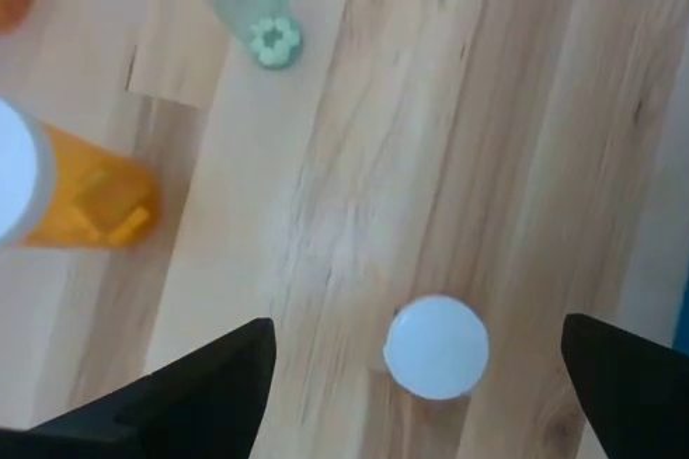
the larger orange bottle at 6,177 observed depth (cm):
11.8
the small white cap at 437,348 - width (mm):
25
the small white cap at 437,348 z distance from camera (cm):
11.0
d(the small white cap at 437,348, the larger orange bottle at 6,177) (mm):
120
